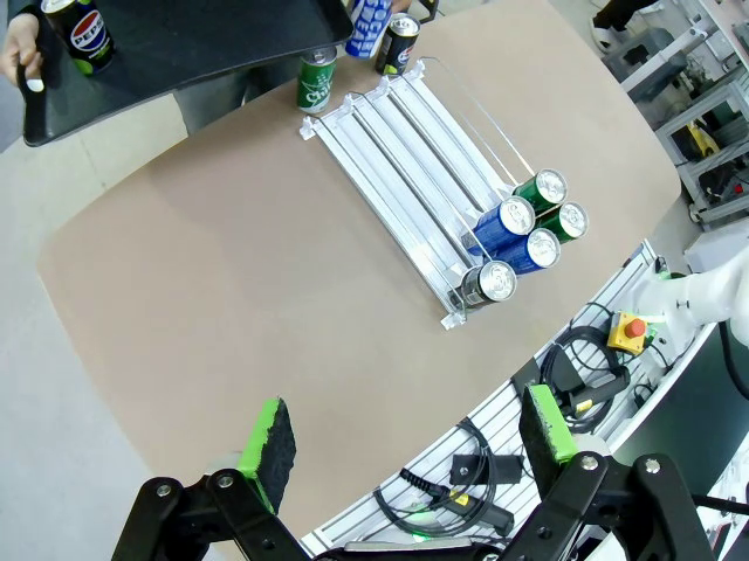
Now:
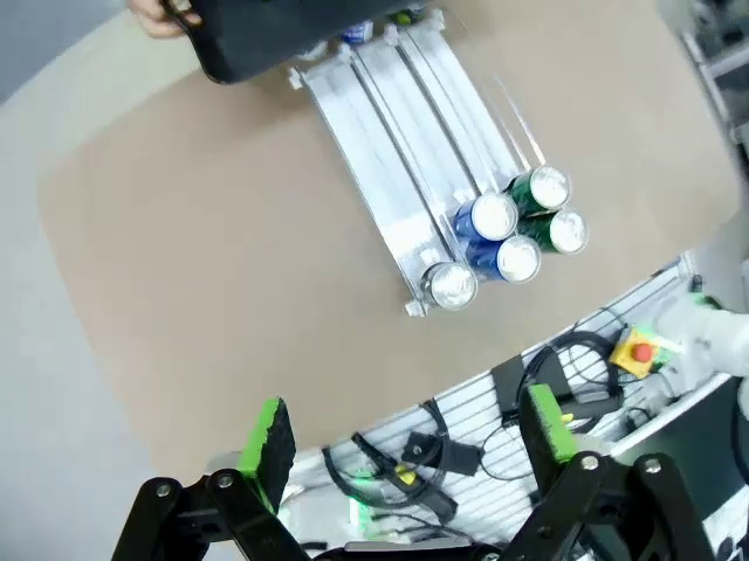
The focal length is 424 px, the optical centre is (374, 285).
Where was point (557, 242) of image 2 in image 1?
[568, 230]
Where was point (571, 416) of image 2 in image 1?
[590, 402]
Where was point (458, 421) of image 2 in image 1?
[494, 433]
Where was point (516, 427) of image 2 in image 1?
hidden
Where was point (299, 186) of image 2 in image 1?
[324, 226]
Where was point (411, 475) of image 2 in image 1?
[464, 496]
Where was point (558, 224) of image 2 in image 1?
[564, 216]
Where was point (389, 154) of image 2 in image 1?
[400, 188]
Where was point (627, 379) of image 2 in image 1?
[626, 359]
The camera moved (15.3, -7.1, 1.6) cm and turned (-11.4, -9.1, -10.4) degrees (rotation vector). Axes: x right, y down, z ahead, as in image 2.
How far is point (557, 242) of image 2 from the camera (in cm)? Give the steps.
Match in image 1: (568, 230)
Lens distortion: too large to triangulate
Estimated depth ≈ 44.1 cm
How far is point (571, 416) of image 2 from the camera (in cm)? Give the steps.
Match in image 1: (590, 402)
Lens distortion: too large to triangulate
Estimated depth ≈ 71.2 cm
